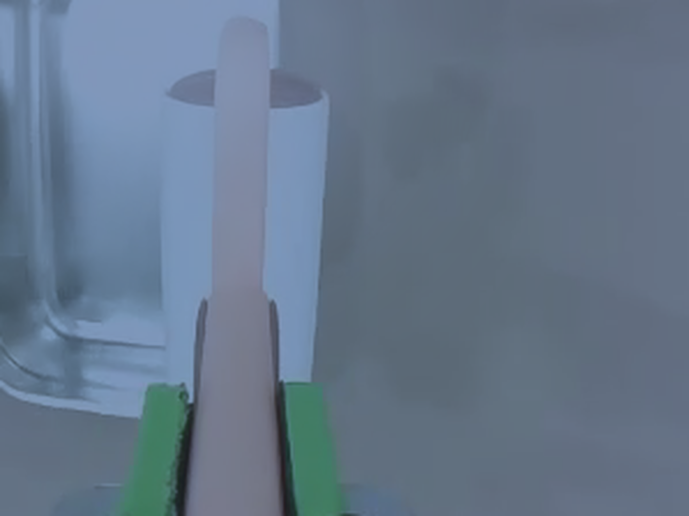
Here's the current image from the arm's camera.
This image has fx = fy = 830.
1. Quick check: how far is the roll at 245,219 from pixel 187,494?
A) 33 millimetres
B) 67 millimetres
B
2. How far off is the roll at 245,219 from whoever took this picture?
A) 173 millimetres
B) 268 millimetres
A
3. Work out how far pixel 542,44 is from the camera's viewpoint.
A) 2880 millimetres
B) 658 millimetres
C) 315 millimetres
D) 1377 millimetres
C
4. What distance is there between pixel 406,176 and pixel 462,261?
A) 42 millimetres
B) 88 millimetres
A
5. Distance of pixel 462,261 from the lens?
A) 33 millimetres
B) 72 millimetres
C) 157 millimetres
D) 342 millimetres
D
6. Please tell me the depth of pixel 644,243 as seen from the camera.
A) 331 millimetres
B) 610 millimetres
A
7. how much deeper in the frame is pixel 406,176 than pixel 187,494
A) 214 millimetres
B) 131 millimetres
A
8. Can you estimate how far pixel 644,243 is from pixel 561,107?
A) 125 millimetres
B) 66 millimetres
B
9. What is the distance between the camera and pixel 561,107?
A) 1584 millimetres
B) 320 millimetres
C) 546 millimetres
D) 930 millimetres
B
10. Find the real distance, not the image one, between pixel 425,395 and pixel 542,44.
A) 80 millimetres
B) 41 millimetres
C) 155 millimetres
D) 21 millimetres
C
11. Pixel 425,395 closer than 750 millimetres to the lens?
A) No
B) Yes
B
